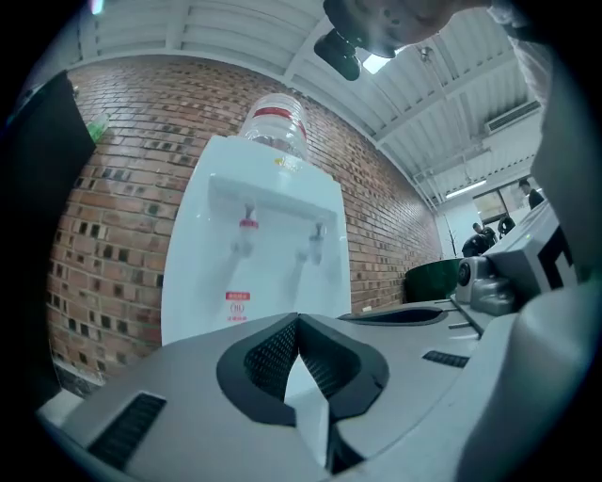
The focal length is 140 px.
Q1. In the actual world, the spot at pixel (394, 118) is how far from the spot at pixel (229, 120) (centimeters)?
A1. 242.1 cm

Q2. What is the distance between the camera and the spot at pixel (211, 120) (centimeters)?
A2. 61.8 cm

Q3. Give me the range from the camera to the spot at pixel (324, 355). Report lengths in centimeters.
A3. 7.0 cm

Q4. Find the depth of the spot at pixel (335, 106). Report lengths in centimeters.
A4. 159.1 cm

Q5. Is it the spot at pixel (355, 330) or the spot at pixel (229, 120) that's farther from the camera?
A5. The spot at pixel (229, 120)

Q6. how far the spot at pixel (355, 330) from the spot at pixel (335, 106)
Report lengths in centimeters.
A6. 250.8 cm

